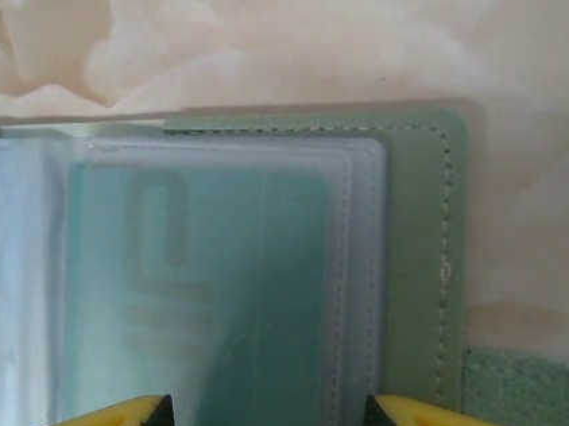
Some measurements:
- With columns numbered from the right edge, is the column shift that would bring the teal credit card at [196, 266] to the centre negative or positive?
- Negative.
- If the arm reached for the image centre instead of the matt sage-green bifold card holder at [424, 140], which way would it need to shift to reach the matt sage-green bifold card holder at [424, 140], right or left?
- Right.
